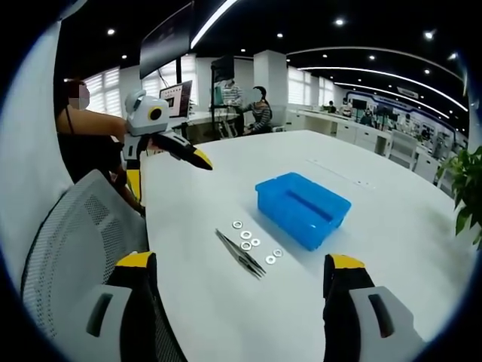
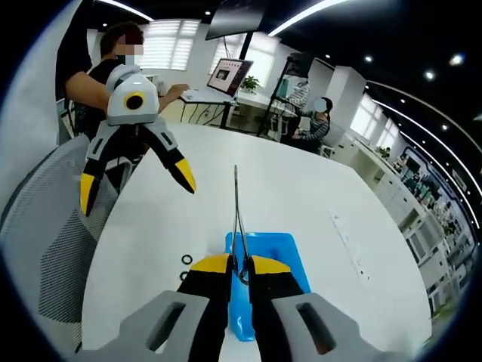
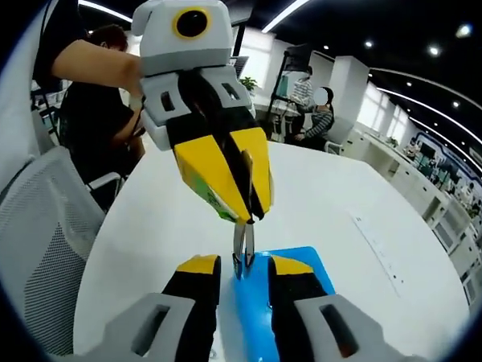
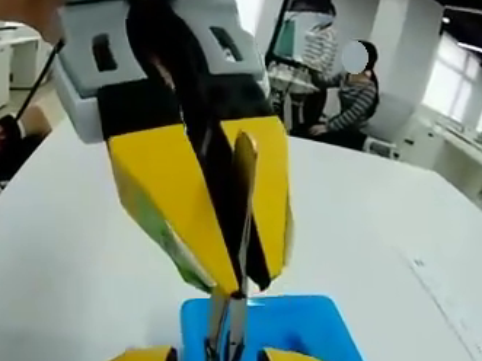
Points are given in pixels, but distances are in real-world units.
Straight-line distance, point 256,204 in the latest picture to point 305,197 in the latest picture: 0.44 meters.
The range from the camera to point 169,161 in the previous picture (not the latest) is 0.44 meters.
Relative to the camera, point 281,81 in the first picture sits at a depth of 3.76 meters.
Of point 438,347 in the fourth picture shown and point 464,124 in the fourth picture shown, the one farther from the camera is point 464,124 in the fourth picture shown.
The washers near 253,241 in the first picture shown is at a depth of 0.26 meters.
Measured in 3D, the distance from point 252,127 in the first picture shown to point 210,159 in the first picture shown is 1.89 meters.
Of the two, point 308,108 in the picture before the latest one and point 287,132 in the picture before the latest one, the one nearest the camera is point 308,108 in the picture before the latest one.
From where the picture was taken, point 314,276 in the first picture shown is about 0.19 meters away.
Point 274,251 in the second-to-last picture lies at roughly 0.21 meters from the camera.
